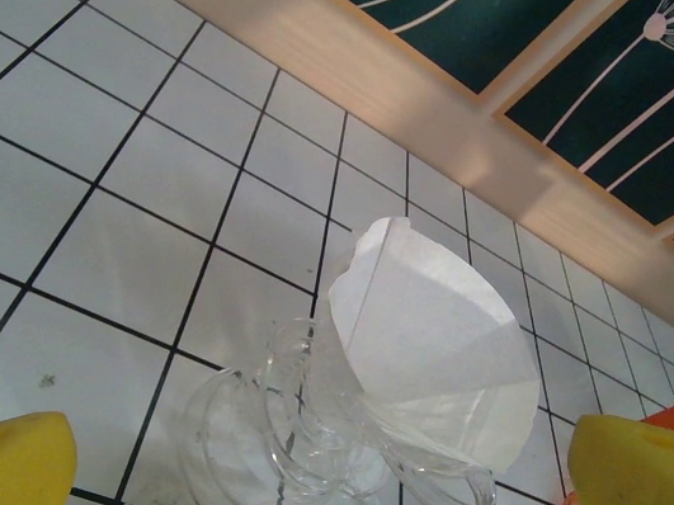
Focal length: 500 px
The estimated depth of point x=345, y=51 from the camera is 23.1 inches.
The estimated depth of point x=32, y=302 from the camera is 11.8 inches.
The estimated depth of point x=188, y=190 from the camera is 16.5 inches.
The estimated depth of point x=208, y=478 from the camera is 12.0 inches.
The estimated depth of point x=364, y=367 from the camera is 9.9 inches.
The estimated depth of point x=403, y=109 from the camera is 25.1 inches.
